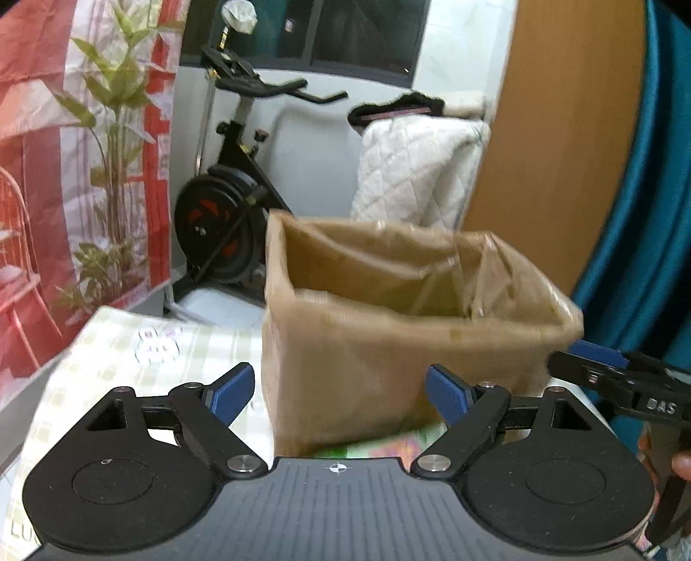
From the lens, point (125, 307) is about 89 cm away.
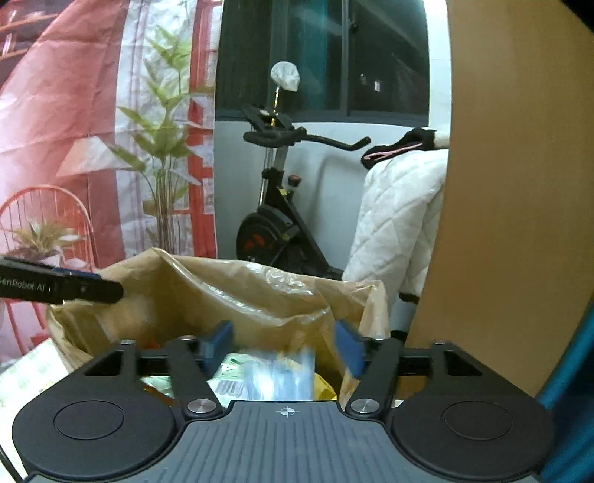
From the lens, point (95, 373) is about 6 cm away.
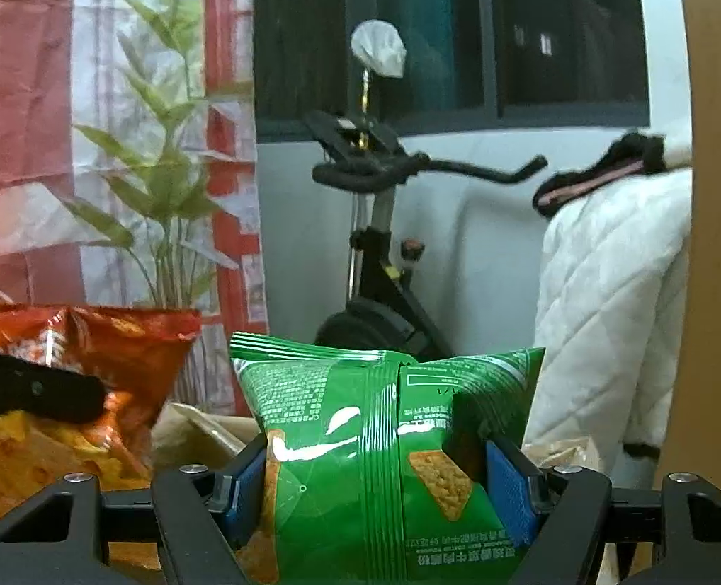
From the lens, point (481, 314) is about 142 cm away.
